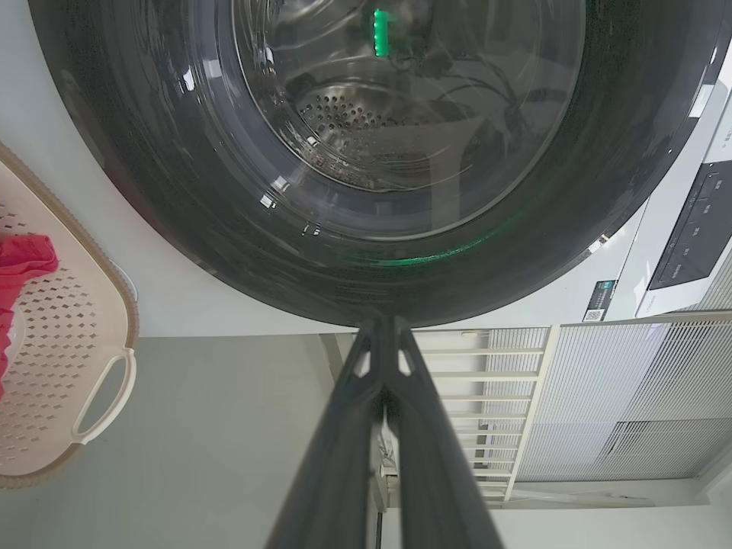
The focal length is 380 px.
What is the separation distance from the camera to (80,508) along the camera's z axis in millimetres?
534

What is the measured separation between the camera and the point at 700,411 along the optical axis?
188.9cm

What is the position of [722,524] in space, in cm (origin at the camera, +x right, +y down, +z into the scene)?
(205.4, 144.7, 197.1)

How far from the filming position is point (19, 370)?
39.8cm

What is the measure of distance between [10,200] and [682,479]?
331.9 cm

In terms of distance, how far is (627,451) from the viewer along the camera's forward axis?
213.6cm

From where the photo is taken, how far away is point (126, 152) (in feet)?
0.996

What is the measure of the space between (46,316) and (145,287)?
10.4cm

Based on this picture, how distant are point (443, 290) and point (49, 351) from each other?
427mm

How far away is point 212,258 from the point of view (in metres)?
0.363

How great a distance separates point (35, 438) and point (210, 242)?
250 mm

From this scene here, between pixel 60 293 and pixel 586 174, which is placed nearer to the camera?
pixel 586 174

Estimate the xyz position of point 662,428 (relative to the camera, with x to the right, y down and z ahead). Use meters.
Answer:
(1.670, 0.873, 1.996)

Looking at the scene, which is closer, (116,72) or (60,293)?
(116,72)

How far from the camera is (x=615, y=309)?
0.432 m

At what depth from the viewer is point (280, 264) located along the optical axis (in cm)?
37.7

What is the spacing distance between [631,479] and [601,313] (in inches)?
105.15

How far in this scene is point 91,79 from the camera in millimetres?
268

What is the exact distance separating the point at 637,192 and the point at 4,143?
1.807ft

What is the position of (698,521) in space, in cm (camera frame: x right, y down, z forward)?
(193.6, 144.3, 201.4)
